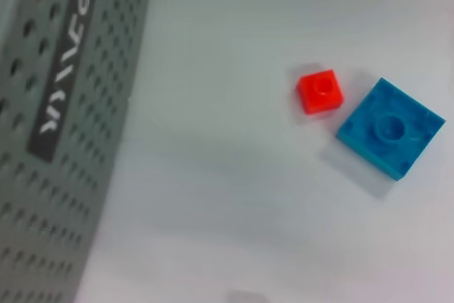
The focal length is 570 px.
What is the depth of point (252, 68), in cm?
26.7
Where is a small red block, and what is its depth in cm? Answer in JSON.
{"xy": [320, 93], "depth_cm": 25.0}
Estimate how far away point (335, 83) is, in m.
0.251
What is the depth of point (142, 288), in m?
0.237
